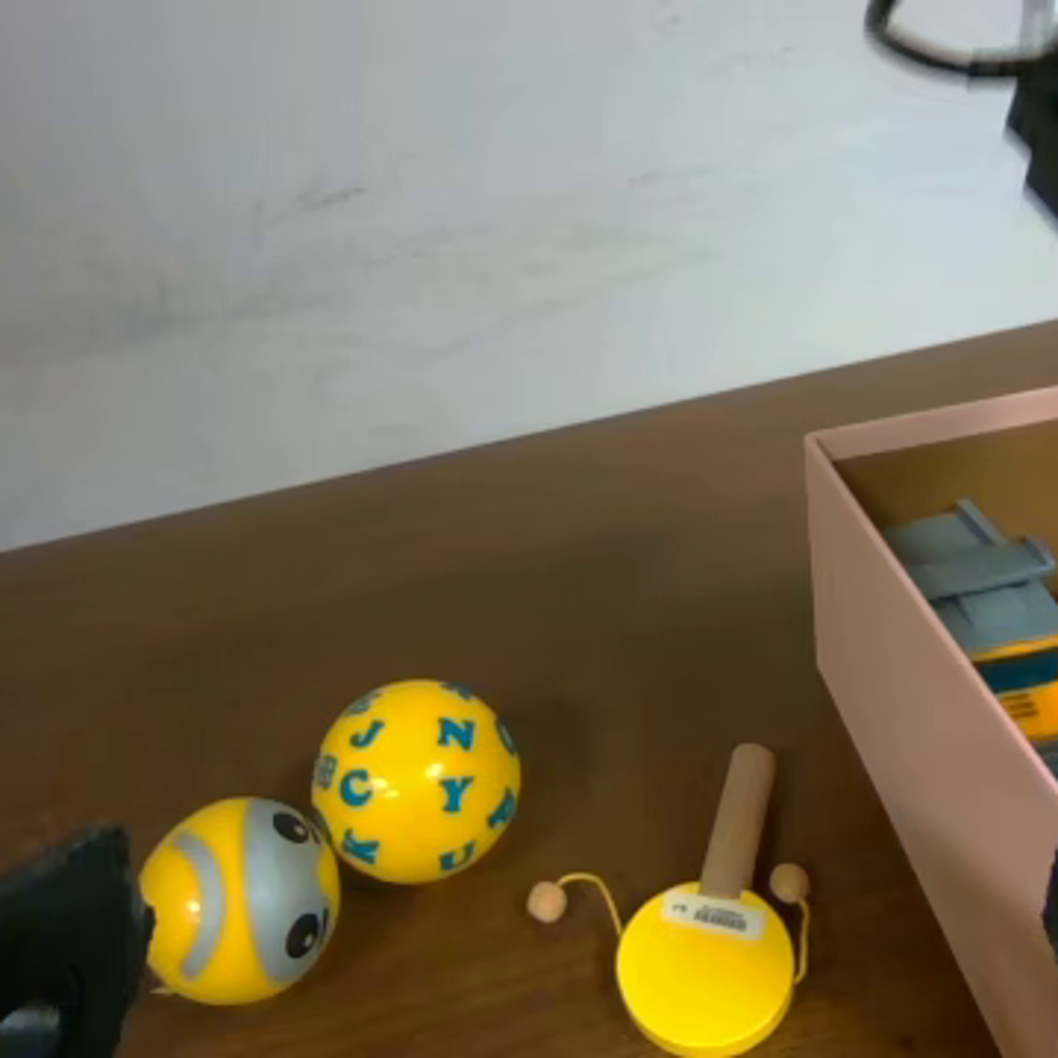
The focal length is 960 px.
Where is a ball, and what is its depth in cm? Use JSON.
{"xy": [415, 765], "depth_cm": 28.2}
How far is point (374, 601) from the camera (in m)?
0.475
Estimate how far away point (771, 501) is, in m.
0.499
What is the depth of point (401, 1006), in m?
0.277
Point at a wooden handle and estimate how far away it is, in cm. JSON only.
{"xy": [750, 774], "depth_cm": 31.4}
